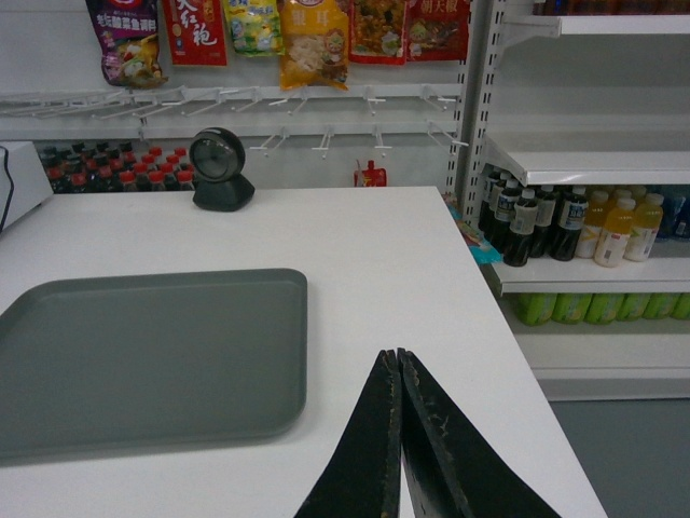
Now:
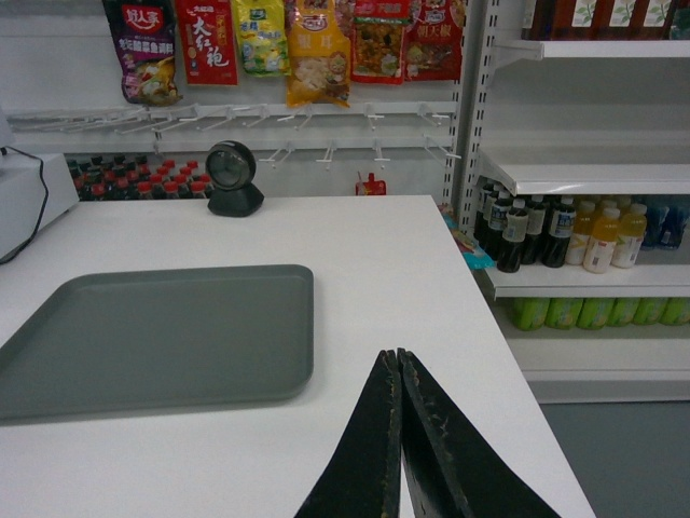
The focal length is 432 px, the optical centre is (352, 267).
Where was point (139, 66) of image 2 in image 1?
[120, 45]
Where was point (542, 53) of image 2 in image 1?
[560, 29]
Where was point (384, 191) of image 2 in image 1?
[384, 180]
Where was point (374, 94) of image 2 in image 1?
[374, 76]
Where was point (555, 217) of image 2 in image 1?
[566, 208]
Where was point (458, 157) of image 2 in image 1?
[465, 144]
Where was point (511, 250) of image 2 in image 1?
[519, 243]
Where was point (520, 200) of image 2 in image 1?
[529, 190]
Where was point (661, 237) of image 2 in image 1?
[675, 229]
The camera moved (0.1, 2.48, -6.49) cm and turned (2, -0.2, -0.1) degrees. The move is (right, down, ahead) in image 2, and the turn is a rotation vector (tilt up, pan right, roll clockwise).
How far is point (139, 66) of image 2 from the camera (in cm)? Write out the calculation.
In image 1: (120, 45)
Lens distortion: small
With the camera's turn undone = (120, 45) rotated by (-2, 0.2, 0.1) degrees = (126, 64)
Disparity in x = 126 - 139 = -13 px
Pixels from centre = 126 - 352 = -226 px
Depth = (focal length × move right - pixels from centre × move ahead) / disparity = (432 × 0.1 - (-226) × (-6.49)) / (-13) = (43.2 - 1466.74) / (-13) = -1423.54 / (-13) = 109.5 cm
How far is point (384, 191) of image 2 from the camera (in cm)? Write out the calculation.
In image 1: (384, 180)
Lens distortion: small
With the camera's turn undone = (384, 180) rotated by (-2, 0.2, 0.1) degrees = (385, 196)
Disparity in y = 196 - 191 = 5 px, too small to triangulate
Depth by eye ≈ 131.7 cm
